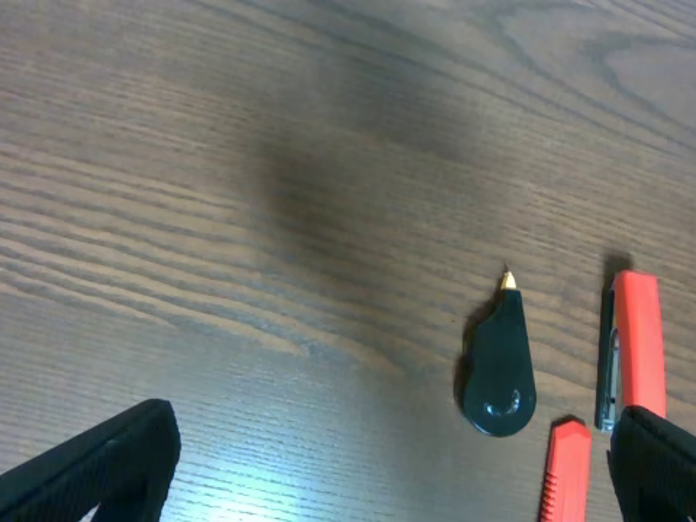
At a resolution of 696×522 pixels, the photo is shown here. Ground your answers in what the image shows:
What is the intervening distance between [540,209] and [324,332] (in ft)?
0.543

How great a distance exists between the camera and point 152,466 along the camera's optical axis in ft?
0.304

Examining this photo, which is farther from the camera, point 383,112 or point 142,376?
point 383,112

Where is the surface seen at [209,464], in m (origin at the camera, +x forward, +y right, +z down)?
(0.271, -0.077, 0.114)

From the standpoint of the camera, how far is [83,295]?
28.1 cm

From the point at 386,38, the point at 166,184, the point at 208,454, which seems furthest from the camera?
the point at 386,38

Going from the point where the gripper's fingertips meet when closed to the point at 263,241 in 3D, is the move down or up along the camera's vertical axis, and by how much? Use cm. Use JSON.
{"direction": "up", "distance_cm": 4.6}

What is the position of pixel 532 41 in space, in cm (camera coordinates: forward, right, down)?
(32.9, 13.4, -16.0)

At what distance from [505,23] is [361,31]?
0.346ft

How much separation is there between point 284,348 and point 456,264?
11.8cm

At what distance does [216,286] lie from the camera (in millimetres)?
287

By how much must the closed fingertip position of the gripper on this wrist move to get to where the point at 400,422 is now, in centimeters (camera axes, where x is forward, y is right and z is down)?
(18.6, 2.4, 6.3)

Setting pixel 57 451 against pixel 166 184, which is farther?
pixel 166 184

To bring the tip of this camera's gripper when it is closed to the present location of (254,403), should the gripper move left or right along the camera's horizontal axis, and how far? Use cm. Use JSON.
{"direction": "left", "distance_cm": 6.1}

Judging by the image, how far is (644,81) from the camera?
0.331 meters

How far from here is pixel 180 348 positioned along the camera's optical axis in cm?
28.0

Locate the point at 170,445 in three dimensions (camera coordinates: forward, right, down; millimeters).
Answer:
(100, -36, 38)

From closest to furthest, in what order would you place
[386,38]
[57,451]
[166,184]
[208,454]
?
[57,451] → [208,454] → [166,184] → [386,38]

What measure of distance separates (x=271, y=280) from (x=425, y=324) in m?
0.098

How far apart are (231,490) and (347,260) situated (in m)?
0.147

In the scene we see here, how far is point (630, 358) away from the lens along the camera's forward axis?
0.864 feet

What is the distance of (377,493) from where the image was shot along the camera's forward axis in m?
0.274

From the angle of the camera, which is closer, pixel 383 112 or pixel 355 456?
pixel 355 456

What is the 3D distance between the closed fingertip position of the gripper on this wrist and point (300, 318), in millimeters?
195

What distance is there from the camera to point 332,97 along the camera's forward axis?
31.1cm

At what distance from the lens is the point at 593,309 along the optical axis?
11.83 inches

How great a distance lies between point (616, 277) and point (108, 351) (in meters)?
0.308
